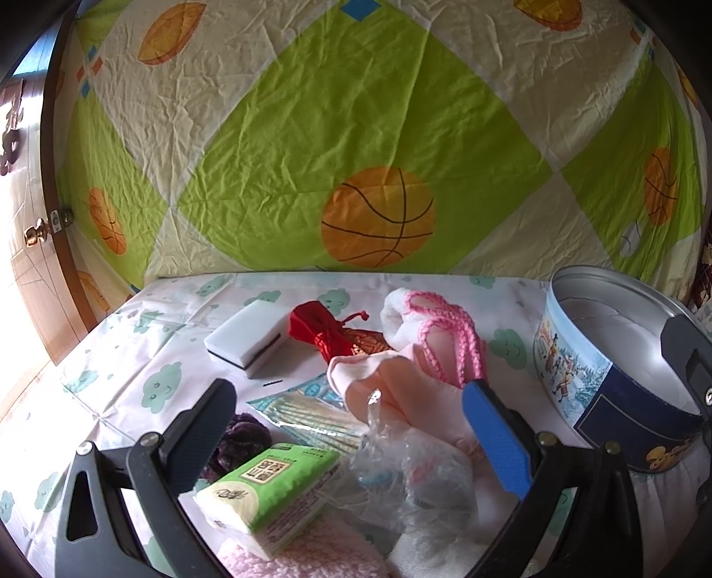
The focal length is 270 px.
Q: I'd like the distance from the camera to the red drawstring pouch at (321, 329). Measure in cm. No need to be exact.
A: 22 cm.
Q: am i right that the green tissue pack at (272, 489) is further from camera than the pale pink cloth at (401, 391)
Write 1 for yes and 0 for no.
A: 0
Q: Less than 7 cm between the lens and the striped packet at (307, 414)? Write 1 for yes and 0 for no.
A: 0
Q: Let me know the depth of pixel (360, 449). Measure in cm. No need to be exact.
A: 13 cm.
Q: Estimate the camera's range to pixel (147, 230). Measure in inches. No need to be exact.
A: 15 in.
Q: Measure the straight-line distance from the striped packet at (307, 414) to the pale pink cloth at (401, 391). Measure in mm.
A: 62 mm.
